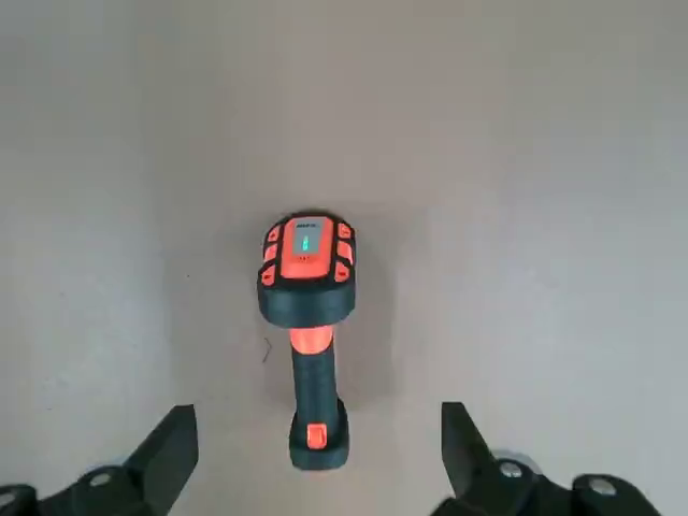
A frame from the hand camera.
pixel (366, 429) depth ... 39.3 cm
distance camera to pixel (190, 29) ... 32.0 cm
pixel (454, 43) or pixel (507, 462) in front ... pixel (507, 462)
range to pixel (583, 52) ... 32.4 cm
